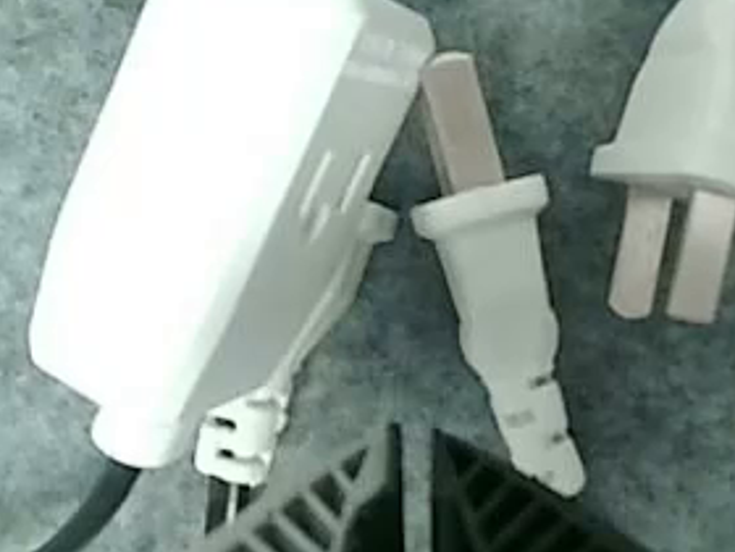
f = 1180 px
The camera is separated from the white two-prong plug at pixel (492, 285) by 5.3 inches.
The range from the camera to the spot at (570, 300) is 5.9 inches.
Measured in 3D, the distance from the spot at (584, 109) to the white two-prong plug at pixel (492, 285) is 1.2 inches.
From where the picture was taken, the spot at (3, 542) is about 6.8 inches away.
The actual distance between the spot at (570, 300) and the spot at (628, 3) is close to 1.5 inches.
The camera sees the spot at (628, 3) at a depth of 5.8 inches.
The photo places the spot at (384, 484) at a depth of 4.5 inches.
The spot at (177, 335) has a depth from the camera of 4.9 inches.
